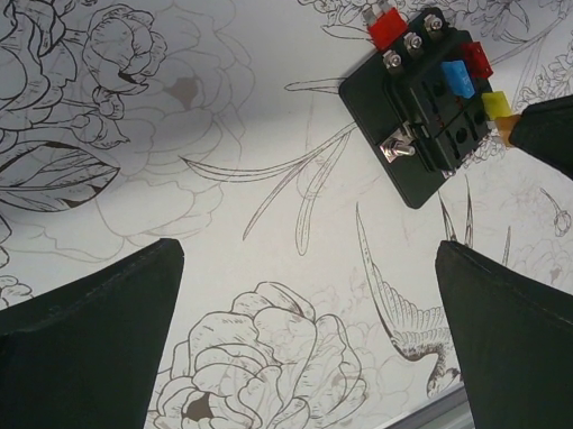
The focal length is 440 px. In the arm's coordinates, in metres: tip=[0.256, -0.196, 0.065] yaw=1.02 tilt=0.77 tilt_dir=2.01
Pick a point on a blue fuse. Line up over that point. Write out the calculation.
Blue fuse: pixel (461, 84)
Going straight down, the gripper lands at: (236, 205)
Error right in the image: about 0.103 m
Error up in the image: about 0.054 m
Image right, in the arm's axes = (cos(yaw), sin(yaw)) = (cos(1.02), sin(1.02)) = (0.523, 0.852)
Image up, in the arm's axes = (-sin(yaw), cos(yaw)) = (-0.852, 0.523)
Move = error right * image right + error up * image up = 0.103 * (0.523, 0.852) + 0.054 * (-0.852, 0.523) = (0.008, 0.116) m
New position = tip + move = (0.256, -0.196) + (0.008, 0.116) = (0.264, -0.080) m
Length of the move = sqrt(0.008^2 + 0.116^2) = 0.116 m
Lined up before the move (within 0.02 m)? 0.116 >= 0.02, so no
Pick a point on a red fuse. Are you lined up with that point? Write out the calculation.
Red fuse: pixel (473, 54)
Going straight down, the gripper lands at: (236, 205)
Error right in the image: about 0.110 m
Error up in the image: about 0.068 m
Image right, in the arm's axes = (cos(yaw), sin(yaw)) = (cos(1.02), sin(1.02)) = (0.523, 0.852)
Image up, in the arm's axes = (-sin(yaw), cos(yaw)) = (-0.852, 0.523)
Move = error right * image right + error up * image up = 0.110 * (0.523, 0.852) + 0.068 * (-0.852, 0.523) = (0.000, 0.129) m
New position = tip + move = (0.256, -0.196) + (0.000, 0.129) = (0.256, -0.067) m
Length of the move = sqrt(0.000^2 + 0.129^2) = 0.129 m
Lined up (within 0.02 m)? 0.129 >= 0.02, so no
